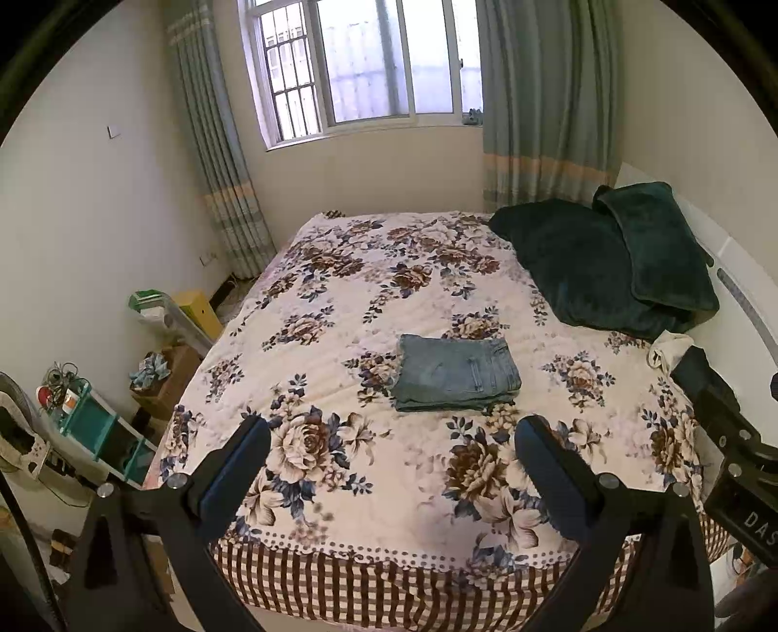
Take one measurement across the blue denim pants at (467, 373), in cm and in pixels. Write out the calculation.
True span ≈ 30.8 cm
Edge pixels: (399, 373), (519, 373)
Span in the image = 519 - 399 = 120 px
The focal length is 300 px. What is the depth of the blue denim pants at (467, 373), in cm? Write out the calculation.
Depth = focal length × true span / span in the image = 300 × 30.8 / 120 = 77.0 cm
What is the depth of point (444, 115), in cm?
150.6
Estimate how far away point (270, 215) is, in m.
2.022
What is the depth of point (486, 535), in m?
0.494
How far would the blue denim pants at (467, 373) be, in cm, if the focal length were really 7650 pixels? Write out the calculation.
Depth = focal length × true span / span in the image = 7650 × 30.8 / 120 = 1963.5 cm
